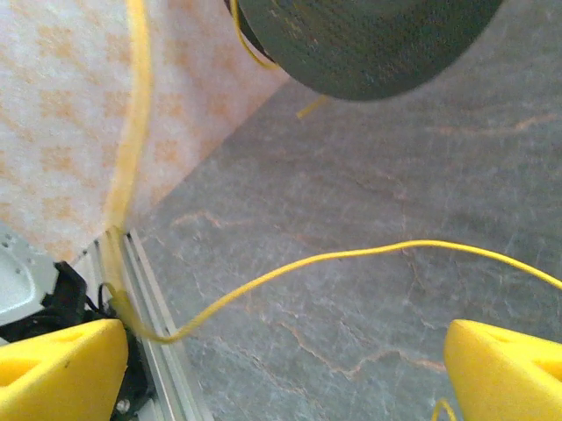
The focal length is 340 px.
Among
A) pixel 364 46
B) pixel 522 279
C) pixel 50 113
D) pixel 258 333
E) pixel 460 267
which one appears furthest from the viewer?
pixel 50 113

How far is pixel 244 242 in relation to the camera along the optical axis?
1.495 ft

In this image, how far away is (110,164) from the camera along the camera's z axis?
0.650m

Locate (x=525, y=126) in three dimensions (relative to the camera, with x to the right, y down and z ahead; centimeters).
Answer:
(24.3, -8.2, 34.3)

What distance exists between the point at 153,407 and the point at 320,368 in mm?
202

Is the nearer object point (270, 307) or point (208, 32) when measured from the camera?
point (270, 307)

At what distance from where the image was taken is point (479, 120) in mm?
378

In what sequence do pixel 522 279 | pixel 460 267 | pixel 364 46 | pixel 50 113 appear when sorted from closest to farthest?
pixel 364 46 → pixel 522 279 → pixel 460 267 → pixel 50 113

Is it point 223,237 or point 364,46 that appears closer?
point 364,46

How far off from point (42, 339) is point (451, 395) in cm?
26.1

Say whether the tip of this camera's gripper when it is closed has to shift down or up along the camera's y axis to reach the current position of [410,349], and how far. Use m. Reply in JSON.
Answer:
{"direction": "down", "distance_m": 0.079}

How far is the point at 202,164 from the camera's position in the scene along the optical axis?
654 millimetres

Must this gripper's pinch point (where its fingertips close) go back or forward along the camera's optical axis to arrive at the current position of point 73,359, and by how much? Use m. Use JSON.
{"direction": "back", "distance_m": 0.021}

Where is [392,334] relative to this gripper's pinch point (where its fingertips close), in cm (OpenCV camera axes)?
(9.1, 7.2, 19.5)

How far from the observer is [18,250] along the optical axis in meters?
0.324

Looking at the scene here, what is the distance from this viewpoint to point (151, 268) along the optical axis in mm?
531

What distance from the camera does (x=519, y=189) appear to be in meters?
0.307

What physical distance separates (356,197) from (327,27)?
22.5 centimetres

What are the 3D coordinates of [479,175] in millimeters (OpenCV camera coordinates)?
(193, -31, 336)

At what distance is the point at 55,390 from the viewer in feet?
0.221

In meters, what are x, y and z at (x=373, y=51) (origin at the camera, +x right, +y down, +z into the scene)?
(0.058, -0.102, 0.223)

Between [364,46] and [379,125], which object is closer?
[364,46]

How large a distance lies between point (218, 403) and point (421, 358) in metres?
0.198

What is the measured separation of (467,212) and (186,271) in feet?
1.178

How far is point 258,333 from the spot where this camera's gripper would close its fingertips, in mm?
283

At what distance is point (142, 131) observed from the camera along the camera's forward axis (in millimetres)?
657

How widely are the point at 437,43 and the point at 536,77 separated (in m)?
0.225
